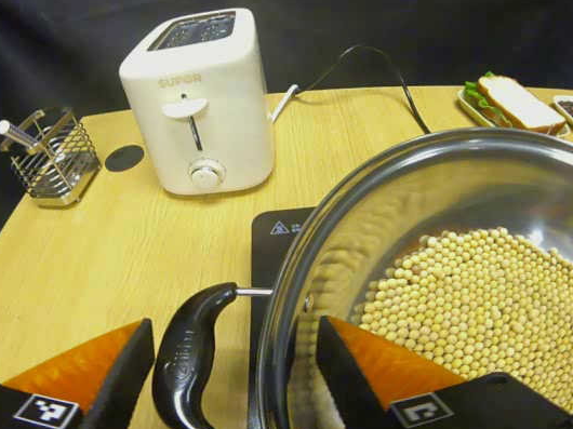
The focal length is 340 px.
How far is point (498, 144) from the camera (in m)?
0.16
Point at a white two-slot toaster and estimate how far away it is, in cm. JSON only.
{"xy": [194, 66], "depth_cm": 24.3}
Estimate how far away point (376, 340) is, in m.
0.11
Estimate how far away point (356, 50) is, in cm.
50.0
